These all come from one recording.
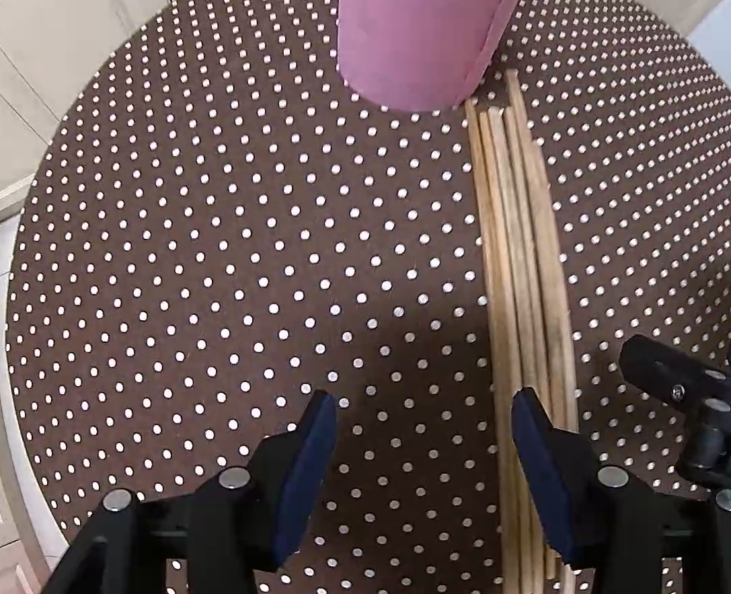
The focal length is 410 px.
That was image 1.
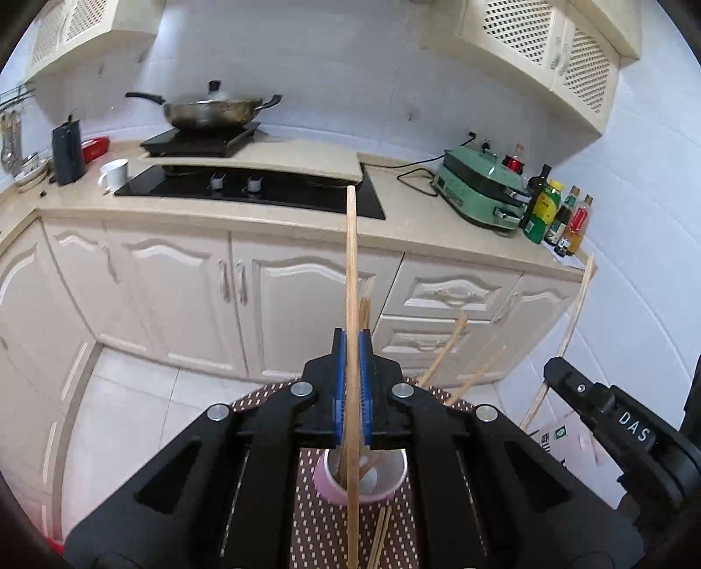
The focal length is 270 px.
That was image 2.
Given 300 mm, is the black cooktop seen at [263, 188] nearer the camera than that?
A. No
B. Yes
A
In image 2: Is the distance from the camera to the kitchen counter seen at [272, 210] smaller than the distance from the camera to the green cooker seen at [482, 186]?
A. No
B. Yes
B
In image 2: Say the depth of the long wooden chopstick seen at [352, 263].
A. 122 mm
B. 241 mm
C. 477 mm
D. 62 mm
A
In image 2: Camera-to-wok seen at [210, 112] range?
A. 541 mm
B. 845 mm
A
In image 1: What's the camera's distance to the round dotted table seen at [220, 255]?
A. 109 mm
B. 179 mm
B
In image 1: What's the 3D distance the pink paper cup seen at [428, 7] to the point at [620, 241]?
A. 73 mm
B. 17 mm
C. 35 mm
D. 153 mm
D
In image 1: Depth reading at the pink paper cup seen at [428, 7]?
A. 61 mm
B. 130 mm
B
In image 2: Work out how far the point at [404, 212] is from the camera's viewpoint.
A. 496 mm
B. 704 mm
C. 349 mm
B
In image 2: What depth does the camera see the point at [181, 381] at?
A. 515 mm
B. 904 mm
B
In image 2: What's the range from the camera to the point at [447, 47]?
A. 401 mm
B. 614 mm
B
